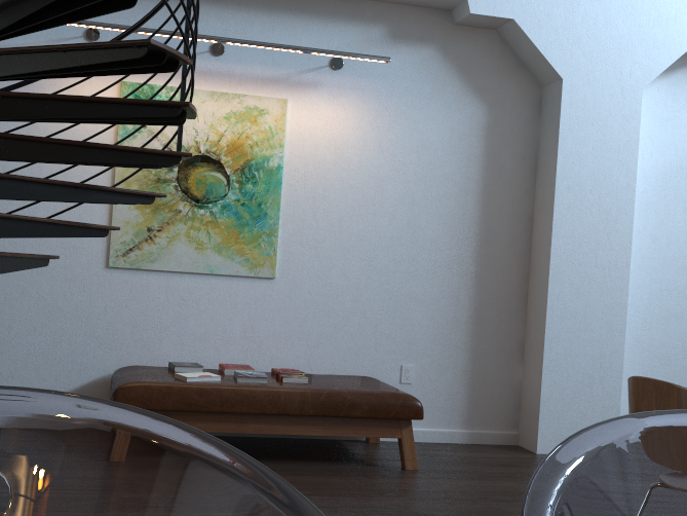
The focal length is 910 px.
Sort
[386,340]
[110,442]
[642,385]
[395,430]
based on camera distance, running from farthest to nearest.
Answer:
[386,340] > [395,430] > [642,385] > [110,442]

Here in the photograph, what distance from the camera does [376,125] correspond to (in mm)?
6244

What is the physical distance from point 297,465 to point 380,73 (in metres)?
2.70

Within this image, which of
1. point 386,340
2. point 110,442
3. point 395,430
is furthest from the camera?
point 386,340

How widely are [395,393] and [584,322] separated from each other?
1661 mm

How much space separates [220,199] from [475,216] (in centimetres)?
180

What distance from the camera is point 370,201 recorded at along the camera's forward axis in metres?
6.24

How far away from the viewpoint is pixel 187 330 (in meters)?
5.93

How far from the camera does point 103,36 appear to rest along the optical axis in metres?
5.80

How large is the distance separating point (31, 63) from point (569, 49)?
3.70m

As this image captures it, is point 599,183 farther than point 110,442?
Yes

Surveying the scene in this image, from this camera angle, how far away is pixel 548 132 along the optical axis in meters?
6.40

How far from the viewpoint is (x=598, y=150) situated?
6319mm

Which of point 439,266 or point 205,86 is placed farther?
point 439,266

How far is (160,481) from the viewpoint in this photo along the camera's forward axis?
0.67 m

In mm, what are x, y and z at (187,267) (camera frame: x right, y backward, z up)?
(-1022, -5920, -64)

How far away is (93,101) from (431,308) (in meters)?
3.00

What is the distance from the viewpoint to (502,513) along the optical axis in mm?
4512

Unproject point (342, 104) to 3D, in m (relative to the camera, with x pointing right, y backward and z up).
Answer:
(-0.01, -6.19, 1.04)

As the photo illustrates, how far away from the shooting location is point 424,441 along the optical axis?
6.32m

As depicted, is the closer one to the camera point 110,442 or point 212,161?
point 110,442

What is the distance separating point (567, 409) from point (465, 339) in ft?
2.71

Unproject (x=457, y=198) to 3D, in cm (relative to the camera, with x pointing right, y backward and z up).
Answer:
(79, -639, 41)
